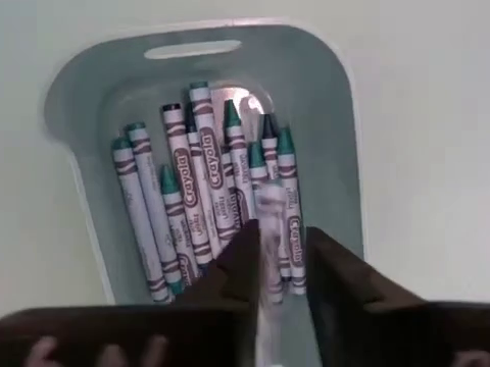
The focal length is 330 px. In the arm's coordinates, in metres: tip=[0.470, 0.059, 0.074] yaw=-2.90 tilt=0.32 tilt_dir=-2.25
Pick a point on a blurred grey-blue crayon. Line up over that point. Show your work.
Blurred grey-blue crayon: at (272, 209)
Spot straight below the gripper: (244, 202)
Error right in the picture ≈ 0.014 m
Error up in the picture ≈ -0.005 m
Picture right, in the arm's axes = (cos(yaw), sin(yaw)) = (cos(-2.90), sin(-2.90)) = (-0.971, -0.239)
Picture up, in the arm's axes = (-sin(yaw), cos(yaw)) = (0.239, -0.971)
Move = error right × picture right + error up × picture up = 0.014 × (-0.971, -0.239) + (-0.005) × (0.239, -0.971) = (-0.015, 0.002) m
Target = tip + move = (0.470, 0.059) + (-0.015, 0.002) = (0.455, 0.061) m
Length of the move = √((-0.015)² + 0.002²) = 0.015 m
Lined up to begin with (within 0.02 m)? 0.015 < 0.02, so yes
